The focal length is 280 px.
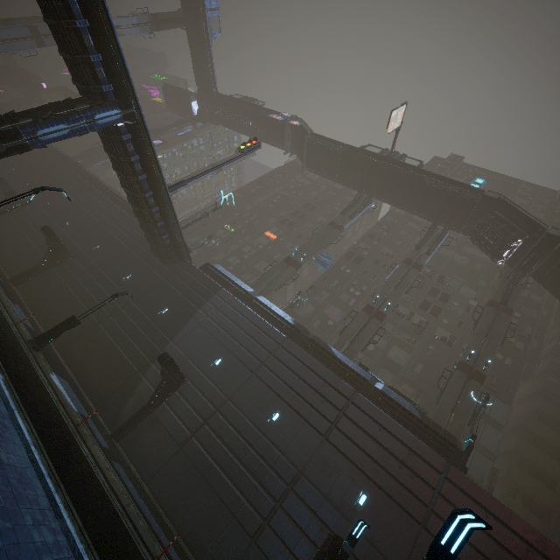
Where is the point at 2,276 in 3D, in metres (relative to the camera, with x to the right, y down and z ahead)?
(-22.54, -0.25, 22.72)

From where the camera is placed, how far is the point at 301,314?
34250 millimetres

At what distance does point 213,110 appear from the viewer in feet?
179

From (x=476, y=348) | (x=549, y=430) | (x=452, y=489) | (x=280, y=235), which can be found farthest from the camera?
(x=280, y=235)

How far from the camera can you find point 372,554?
1335cm

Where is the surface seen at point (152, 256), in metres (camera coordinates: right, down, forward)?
(-12.18, -2.22, 26.80)

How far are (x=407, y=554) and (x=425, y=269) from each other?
34909mm

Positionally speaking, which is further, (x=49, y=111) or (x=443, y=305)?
(x=443, y=305)

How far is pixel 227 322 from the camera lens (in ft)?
71.9

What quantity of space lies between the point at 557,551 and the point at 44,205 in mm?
50197

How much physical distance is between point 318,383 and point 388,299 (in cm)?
1414

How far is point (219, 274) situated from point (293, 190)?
106 ft

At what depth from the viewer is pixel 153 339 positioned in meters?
20.9

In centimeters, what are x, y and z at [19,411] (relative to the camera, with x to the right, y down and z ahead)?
(-855, 432, 920)

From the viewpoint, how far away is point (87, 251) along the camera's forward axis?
90.3 ft

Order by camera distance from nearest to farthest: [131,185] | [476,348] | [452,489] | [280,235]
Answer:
[452,489] < [131,185] < [476,348] < [280,235]

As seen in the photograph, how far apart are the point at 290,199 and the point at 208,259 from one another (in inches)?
784

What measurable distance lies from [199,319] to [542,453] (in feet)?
116

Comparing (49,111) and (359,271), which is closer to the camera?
(49,111)

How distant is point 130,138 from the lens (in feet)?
59.5

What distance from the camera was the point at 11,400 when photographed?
9297 millimetres

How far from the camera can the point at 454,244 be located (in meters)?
44.9

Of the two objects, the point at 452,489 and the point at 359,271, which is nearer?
the point at 452,489
